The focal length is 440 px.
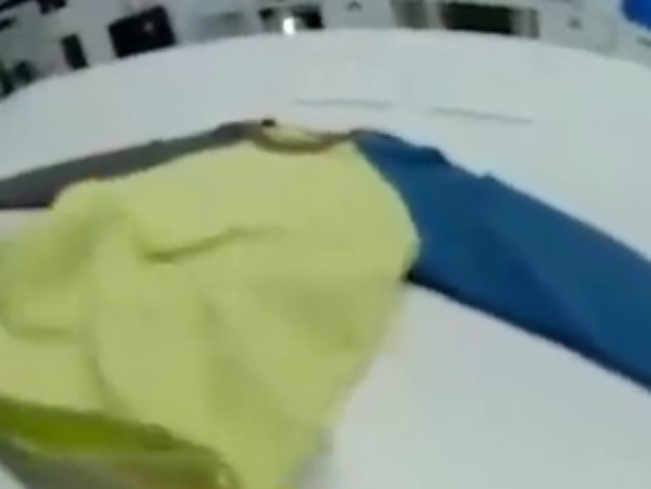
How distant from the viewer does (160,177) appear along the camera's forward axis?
0.41 m

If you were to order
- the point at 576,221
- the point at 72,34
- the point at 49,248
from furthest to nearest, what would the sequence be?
the point at 72,34
the point at 576,221
the point at 49,248

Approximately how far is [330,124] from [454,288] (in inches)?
11.50

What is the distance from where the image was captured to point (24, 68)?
4449 mm

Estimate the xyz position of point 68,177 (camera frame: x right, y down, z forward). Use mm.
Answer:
(-309, -91, 469)

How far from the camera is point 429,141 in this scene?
0.43 metres

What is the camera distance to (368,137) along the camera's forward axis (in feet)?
1.37

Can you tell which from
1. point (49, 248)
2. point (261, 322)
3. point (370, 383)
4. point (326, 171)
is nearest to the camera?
point (370, 383)

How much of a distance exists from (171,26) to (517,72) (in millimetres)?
2539

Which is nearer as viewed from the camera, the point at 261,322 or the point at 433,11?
the point at 261,322

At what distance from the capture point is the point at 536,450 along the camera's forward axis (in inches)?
6.42

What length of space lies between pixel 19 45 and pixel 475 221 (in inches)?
244.81

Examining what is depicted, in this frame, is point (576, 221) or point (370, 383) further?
point (576, 221)

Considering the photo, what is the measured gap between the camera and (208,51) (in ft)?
3.55

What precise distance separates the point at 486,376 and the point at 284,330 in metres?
0.10

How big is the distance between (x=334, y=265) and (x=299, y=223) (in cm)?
7.1

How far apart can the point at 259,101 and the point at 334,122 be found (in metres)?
0.16

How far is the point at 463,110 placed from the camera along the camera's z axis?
499 mm

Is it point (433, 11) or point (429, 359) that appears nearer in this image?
point (429, 359)

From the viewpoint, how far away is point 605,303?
0.747 feet

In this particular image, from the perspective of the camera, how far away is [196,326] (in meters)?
0.21

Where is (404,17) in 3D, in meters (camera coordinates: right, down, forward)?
(0.529, -1.349, 2.365)

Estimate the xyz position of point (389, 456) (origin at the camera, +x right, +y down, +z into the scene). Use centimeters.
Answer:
(3.0, 8.7, 16.9)
